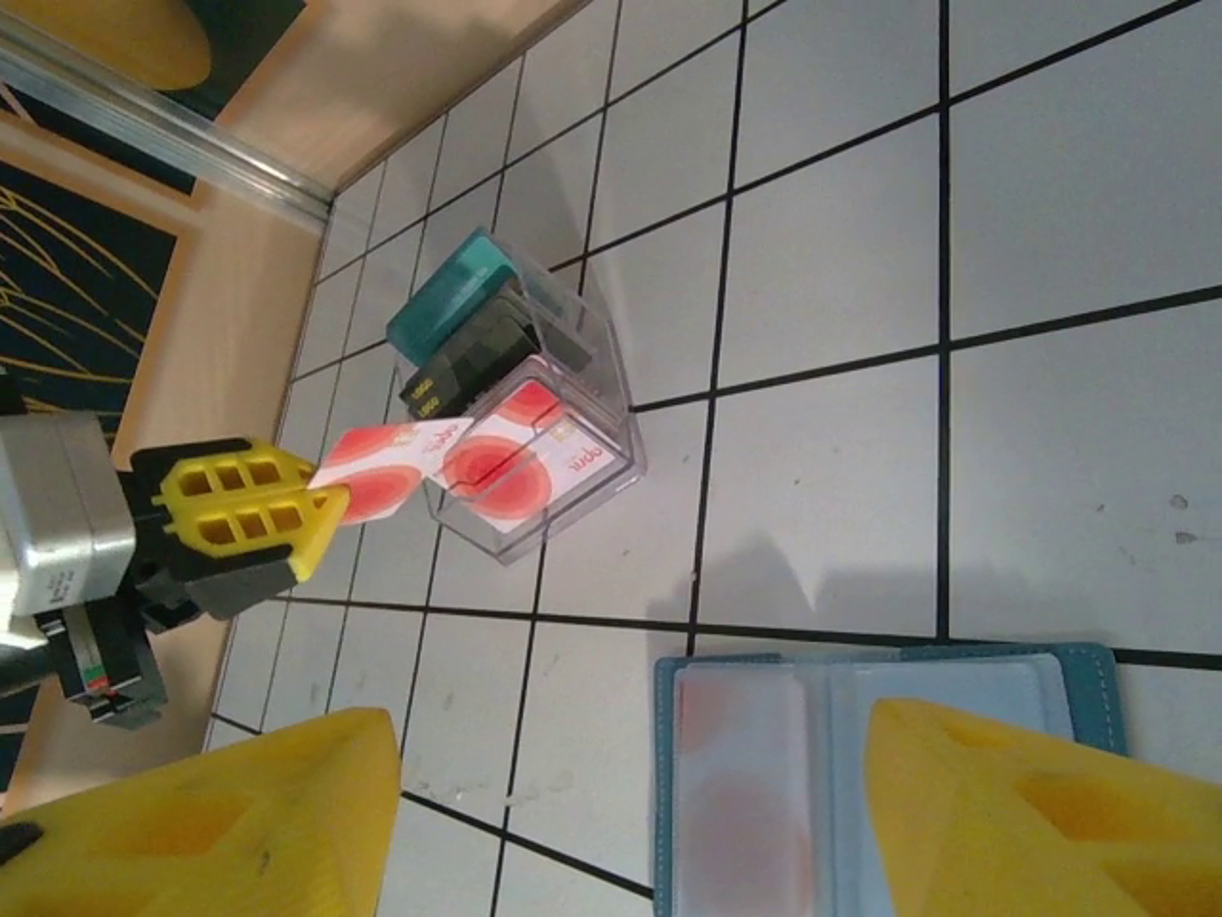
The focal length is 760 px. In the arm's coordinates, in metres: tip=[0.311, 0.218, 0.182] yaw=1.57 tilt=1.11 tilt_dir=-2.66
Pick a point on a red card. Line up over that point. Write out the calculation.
Red card: pixel (392, 465)
Spot straight below the gripper: (1061, 783)
Error right in the image ≈ -0.177 m
Error up in the image ≈ 0.121 m
Image right, in the arm's axes = (cos(yaw), sin(yaw)) = (cos(1.57), sin(1.57)) = (0.001, 1.000)
Image up, in the arm's axes = (-sin(yaw), cos(yaw)) = (-1.000, 0.001)
Move = error right · image right + error up · image up = -0.177 · (0.001, 1.000) + 0.121 · (-1.000, 0.001) = (-0.121, -0.177) m
Goal = tip + move = (0.311, 0.218) + (-0.121, -0.177) = (0.190, 0.041) m
Length of the move = √((-0.121)² + (-0.177)²) = 0.214 m
Lined up before moving (within 0.02 m)? 0.214 ≥ 0.02, so no
